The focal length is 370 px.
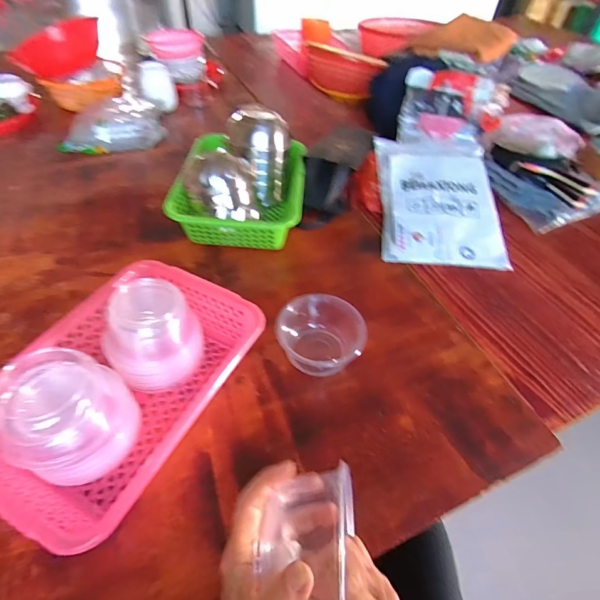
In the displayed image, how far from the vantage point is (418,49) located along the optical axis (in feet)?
3.731

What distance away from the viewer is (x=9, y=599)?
0.344 meters

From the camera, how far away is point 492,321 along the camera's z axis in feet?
1.914

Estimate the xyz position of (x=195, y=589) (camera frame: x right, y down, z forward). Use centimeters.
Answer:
(-9.9, 27.2, 35.3)

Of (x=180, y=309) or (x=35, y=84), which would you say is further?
(x=35, y=84)

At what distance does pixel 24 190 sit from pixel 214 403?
642 millimetres

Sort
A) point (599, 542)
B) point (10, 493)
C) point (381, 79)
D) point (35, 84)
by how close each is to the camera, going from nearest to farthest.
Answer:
point (10, 493) < point (381, 79) < point (35, 84) < point (599, 542)

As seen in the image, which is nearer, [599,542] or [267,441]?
[267,441]

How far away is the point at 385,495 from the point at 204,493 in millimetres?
200

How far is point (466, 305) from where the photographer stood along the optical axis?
60.1cm

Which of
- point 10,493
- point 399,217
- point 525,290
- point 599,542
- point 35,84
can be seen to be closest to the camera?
point 10,493

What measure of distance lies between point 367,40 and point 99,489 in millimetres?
1506

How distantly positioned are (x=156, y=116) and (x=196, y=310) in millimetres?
670

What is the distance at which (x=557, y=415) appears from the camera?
0.498m

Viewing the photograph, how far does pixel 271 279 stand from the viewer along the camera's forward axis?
2.059ft

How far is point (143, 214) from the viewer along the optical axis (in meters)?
0.715

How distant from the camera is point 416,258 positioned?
2.156 feet

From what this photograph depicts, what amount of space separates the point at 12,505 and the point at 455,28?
1382 mm

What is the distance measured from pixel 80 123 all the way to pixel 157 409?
0.746 meters

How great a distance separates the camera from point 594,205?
2.489 ft

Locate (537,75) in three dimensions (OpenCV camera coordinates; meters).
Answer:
(0.753, -0.712, 1.188)

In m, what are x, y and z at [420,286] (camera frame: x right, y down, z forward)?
(0.198, -0.022, 0.616)

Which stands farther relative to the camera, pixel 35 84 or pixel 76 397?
pixel 35 84
